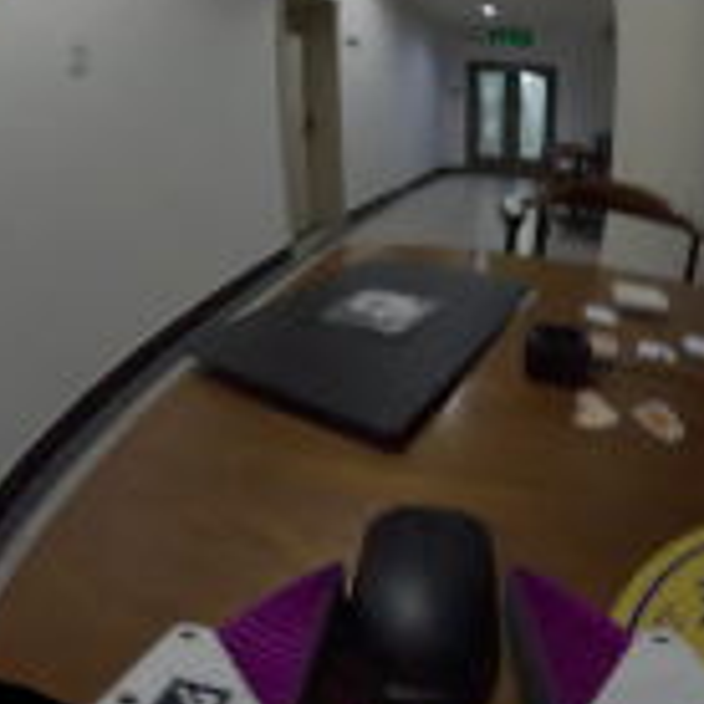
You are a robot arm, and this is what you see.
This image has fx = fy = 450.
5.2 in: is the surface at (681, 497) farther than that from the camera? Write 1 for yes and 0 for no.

1

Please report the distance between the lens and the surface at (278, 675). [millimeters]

81 mm

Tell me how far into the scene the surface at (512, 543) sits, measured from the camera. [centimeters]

20.3 cm

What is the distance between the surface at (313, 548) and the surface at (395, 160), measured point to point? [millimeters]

4999 mm

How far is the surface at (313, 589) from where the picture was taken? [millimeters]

128 mm

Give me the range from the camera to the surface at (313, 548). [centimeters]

21.6 cm

